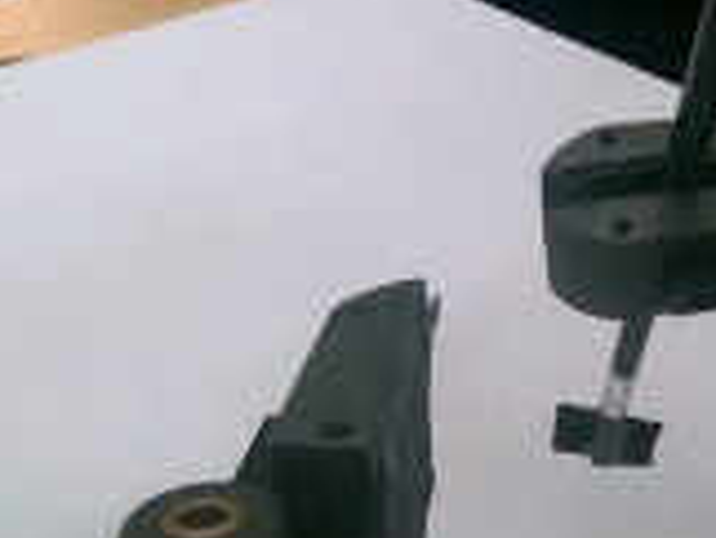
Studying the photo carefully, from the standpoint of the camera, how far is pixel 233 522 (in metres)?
0.073

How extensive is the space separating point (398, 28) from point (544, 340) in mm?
263

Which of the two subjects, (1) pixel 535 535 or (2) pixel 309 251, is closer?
(1) pixel 535 535

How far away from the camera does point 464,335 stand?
1.102 ft

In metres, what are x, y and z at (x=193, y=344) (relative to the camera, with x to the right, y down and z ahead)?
(-0.051, 0.025, 0.317)

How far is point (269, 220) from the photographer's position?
0.380 meters

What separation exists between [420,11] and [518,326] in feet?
0.929

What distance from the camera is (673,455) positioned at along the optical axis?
0.298m

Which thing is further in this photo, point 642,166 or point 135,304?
point 135,304

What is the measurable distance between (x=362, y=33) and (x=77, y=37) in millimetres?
145

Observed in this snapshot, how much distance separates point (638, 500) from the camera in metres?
0.281

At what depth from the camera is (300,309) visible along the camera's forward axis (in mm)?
338

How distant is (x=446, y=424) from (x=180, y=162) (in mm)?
171

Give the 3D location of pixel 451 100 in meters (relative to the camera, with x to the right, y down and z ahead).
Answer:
(0.048, -0.083, 0.485)

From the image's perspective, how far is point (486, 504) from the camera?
0.896 ft

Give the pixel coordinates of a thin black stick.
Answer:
[695,86]

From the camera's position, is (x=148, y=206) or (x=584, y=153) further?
(x=148, y=206)

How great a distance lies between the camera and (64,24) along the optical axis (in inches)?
21.31
